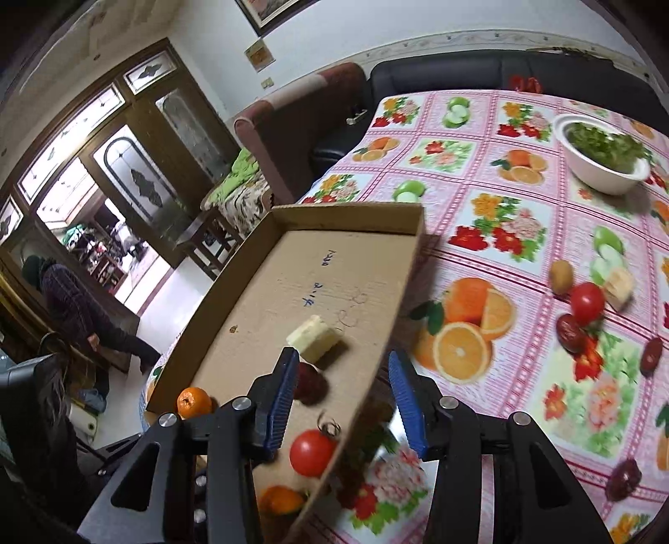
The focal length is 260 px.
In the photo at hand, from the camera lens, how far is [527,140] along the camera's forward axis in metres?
0.257

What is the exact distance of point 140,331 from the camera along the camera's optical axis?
2.137 m

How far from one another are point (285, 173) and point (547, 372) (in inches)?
53.93

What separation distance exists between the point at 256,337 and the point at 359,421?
0.133 meters

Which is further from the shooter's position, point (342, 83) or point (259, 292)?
point (342, 83)

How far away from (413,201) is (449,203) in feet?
0.143

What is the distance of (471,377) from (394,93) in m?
1.574

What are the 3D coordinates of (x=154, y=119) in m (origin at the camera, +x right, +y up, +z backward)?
(-2.049, 1.844, -1.784)

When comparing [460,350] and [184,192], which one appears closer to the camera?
[460,350]

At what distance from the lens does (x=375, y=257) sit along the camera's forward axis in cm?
25.0

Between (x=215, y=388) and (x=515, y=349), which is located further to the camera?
(x=215, y=388)

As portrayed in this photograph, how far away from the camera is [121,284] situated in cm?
355.2

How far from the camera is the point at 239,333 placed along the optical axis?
25.6 centimetres

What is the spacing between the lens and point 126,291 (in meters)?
3.219

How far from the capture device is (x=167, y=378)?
0.219m

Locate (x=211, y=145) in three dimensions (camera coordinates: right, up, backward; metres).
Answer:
(-1.593, 1.748, -2.521)

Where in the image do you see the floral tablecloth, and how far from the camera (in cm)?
(494, 234), 21.2 cm

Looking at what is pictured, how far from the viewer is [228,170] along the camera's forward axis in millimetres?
2830
